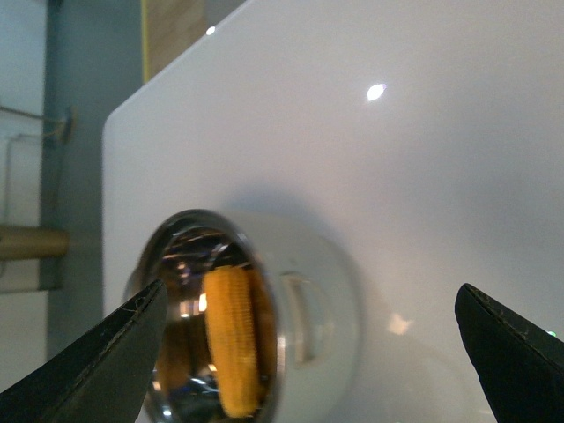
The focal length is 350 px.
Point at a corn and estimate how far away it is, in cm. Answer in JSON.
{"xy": [230, 326], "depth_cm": 36.4}
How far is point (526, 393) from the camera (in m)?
0.08
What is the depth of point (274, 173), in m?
0.48
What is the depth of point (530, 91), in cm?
30.7
